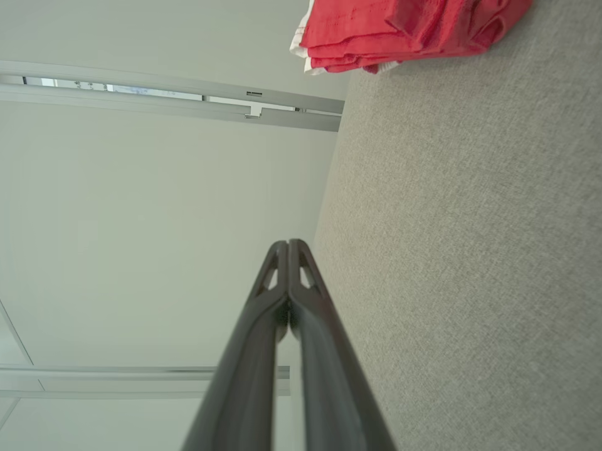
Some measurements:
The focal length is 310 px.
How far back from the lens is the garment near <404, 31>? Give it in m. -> 0.162
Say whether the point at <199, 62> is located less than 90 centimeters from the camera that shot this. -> Yep.
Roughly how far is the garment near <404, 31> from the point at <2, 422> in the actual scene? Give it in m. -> 1.563
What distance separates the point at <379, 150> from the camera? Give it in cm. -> 29.9
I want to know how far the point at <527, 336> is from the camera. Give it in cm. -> 15.6
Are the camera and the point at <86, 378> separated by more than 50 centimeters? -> Yep.
